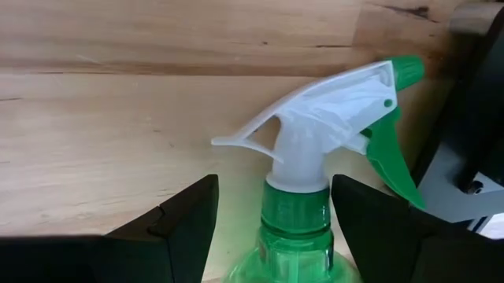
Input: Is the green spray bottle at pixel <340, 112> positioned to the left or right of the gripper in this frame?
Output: right
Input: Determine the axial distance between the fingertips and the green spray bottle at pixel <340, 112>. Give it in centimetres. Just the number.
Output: 0.7
